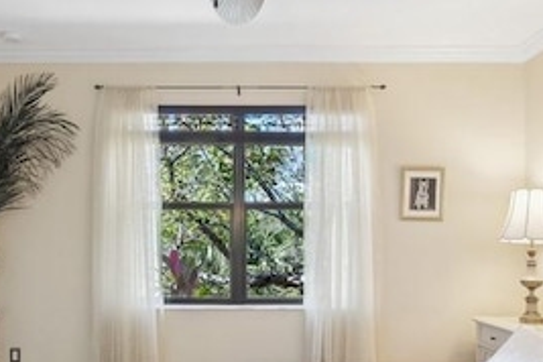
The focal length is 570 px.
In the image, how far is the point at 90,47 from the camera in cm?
419

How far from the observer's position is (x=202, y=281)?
4328mm

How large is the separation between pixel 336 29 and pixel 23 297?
2918 mm

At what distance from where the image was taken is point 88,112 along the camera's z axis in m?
4.20

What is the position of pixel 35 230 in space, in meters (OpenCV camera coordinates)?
(-1.76, 0.37, 4.06)

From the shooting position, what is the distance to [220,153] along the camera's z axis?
444 centimetres

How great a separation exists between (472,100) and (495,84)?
7.8 inches

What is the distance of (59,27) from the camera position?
151 inches

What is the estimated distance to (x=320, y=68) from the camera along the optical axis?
445cm

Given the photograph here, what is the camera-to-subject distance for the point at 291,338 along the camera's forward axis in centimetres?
421

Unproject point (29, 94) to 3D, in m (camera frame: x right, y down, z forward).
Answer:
(-1.67, -0.58, 3.85)

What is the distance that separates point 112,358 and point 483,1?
331cm

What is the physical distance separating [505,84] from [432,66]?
0.54m

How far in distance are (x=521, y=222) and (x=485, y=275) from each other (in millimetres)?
643

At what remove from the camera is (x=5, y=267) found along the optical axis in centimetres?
400

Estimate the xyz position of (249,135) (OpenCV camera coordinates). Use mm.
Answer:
(-196, -328, 4440)

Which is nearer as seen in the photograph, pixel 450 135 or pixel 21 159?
pixel 21 159

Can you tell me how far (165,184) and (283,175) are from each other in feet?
2.96

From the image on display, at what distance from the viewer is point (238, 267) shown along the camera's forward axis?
433 cm
